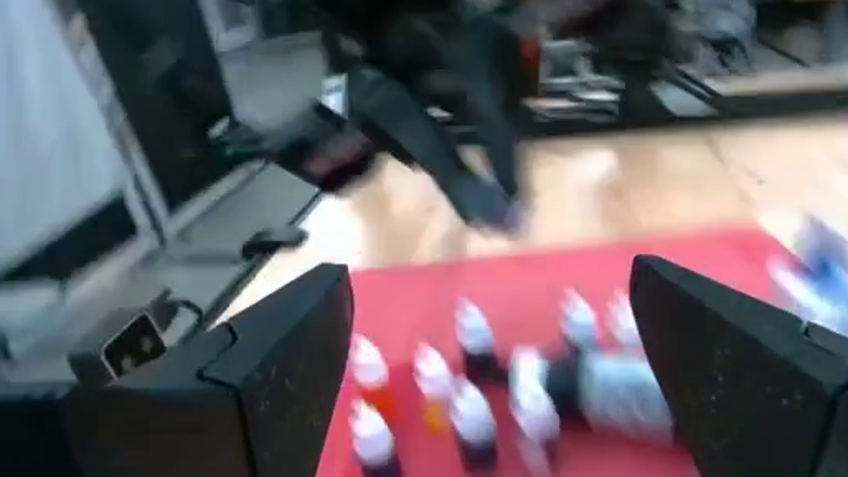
Would at least one of these be false in the camera view: 'the bottle at 372,436 is right of the gripper', 'the gripper is left of the bottle at 372,436'? yes
Reading the picture as a north-up map, is the white cap at 368,363 further north than the bottle at 372,436? yes
